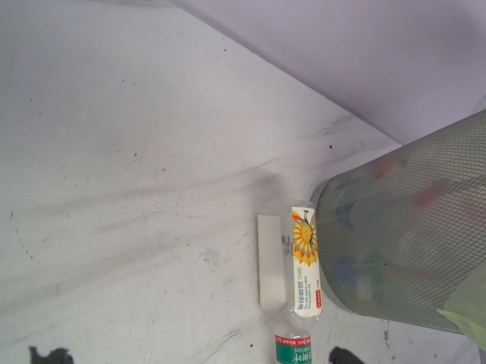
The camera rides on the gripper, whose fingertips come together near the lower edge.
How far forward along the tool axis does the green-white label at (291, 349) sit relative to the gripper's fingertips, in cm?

13 centimeters.

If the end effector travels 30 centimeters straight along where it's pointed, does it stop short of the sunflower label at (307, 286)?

No.

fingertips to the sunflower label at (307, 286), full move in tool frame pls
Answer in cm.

11 centimeters to the right, 11 centimeters down and 16 centimeters forward.

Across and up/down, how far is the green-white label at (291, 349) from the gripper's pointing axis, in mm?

96 millimeters to the right and 166 millimeters down.

